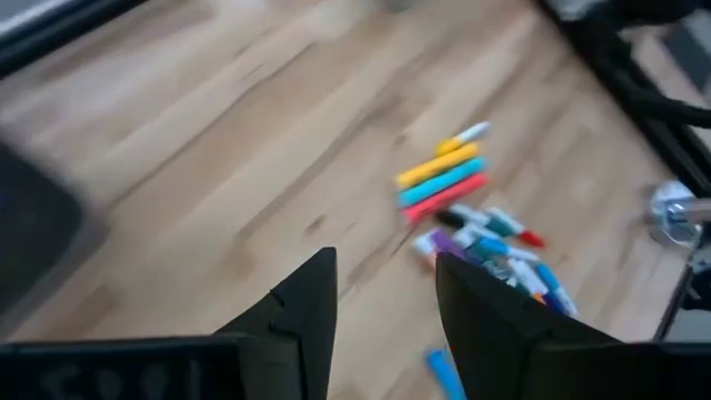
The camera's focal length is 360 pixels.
Which way must the light blue marker at pixel (472, 166) move to be centred horizontally in the photo, right or left?
Answer: Left
In the camera image, which side of the yellow marker at pixel (442, 162) is the gripper on: left or right?
Answer: Left
